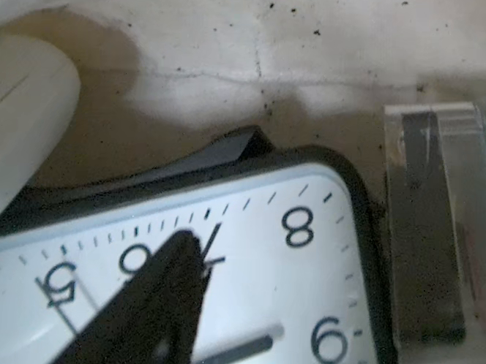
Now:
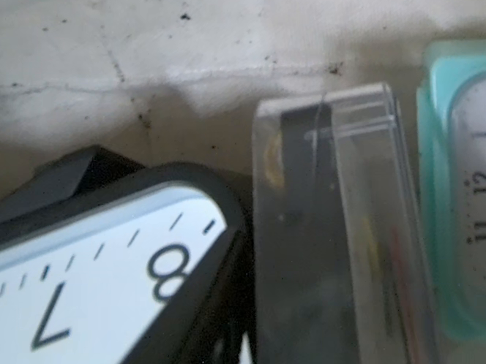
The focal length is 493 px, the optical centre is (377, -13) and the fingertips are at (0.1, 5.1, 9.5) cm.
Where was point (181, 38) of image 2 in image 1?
[310, 48]
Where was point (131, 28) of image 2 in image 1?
[277, 36]
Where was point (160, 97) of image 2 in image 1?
[283, 92]
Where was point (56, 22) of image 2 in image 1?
[225, 25]
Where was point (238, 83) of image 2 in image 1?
[344, 90]
